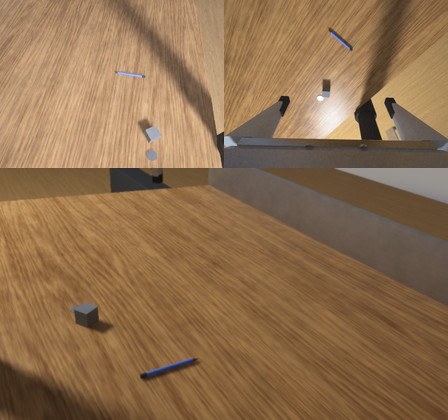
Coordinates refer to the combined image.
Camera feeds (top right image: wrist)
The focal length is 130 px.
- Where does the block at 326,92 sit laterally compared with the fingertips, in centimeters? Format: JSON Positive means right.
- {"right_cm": -4.0}
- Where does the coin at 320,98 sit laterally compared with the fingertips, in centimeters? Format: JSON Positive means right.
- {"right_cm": -6.7}
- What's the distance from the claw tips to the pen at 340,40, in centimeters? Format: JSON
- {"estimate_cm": 28.2}
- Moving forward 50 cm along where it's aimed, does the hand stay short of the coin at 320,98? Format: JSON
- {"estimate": false}
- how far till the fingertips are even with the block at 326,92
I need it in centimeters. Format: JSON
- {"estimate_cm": 25.4}
